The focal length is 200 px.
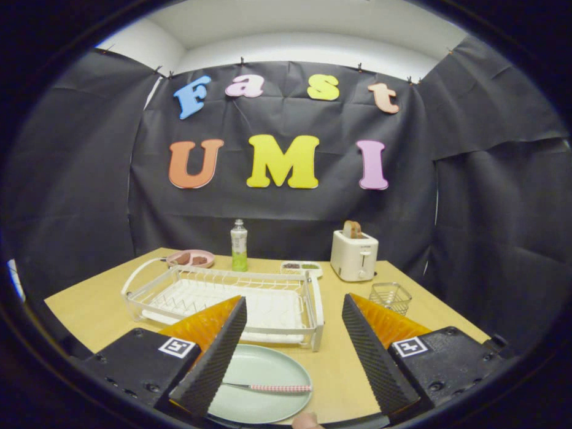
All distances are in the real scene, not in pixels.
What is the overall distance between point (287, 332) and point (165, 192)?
996 millimetres

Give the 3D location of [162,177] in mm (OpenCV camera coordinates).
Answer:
(-677, -237, 914)

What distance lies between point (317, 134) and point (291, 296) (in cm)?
86.2

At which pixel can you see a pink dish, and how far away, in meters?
[192,259], 0.747 meters

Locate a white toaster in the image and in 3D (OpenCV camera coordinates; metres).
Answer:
(353, 256), at (0.221, 0.156, 0.607)

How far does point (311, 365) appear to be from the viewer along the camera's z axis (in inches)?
9.08

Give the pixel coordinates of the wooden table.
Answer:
[94,308]

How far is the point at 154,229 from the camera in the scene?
93.5cm

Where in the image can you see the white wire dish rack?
[228,291]

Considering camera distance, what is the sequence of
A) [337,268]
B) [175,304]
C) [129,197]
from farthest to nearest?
[129,197]
[337,268]
[175,304]

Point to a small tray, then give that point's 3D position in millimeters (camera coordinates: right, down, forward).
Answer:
(301,266), at (60, 234, 749)

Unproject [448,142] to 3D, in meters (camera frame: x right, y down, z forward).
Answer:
(0.862, -0.464, 0.709)

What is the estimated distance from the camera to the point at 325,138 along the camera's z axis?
936 millimetres

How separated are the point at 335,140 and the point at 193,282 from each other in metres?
0.955

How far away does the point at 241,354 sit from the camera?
246 millimetres

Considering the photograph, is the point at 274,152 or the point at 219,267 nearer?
the point at 219,267

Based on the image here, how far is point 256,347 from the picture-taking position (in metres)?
0.257

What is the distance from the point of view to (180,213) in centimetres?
93.2

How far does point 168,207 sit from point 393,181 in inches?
47.51

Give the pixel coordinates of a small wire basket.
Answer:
(391, 296)

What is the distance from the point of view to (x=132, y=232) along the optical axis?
0.880 m

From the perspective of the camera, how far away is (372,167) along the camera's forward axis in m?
0.927

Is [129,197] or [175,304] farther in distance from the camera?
[129,197]
